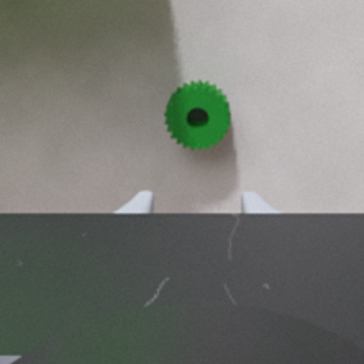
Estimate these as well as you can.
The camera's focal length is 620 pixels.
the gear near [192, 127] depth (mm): 225
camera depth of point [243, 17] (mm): 223
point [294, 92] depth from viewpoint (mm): 230
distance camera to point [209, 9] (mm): 222
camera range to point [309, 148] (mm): 237
